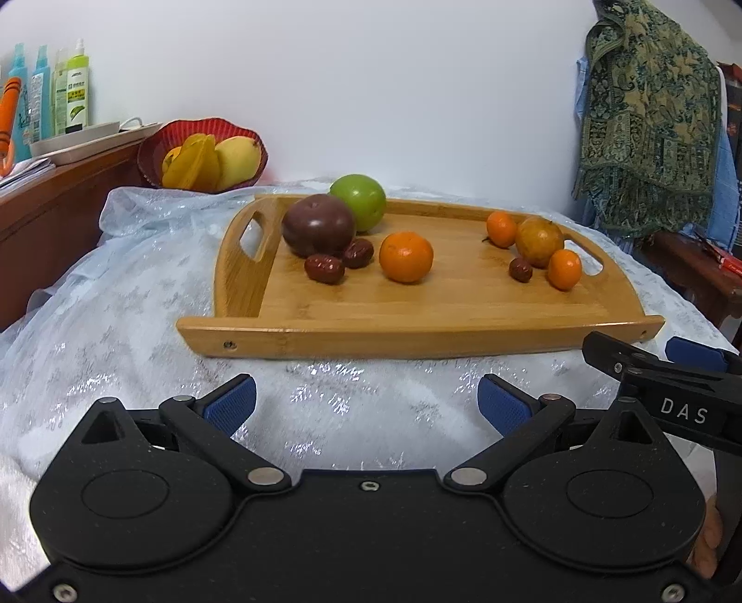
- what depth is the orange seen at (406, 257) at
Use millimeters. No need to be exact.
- Approximately 258 millimetres
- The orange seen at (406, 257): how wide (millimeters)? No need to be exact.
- Approximately 42 millimetres
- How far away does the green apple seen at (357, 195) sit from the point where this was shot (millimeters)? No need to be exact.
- Approximately 322 millimetres
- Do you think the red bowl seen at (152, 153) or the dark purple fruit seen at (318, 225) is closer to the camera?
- The dark purple fruit
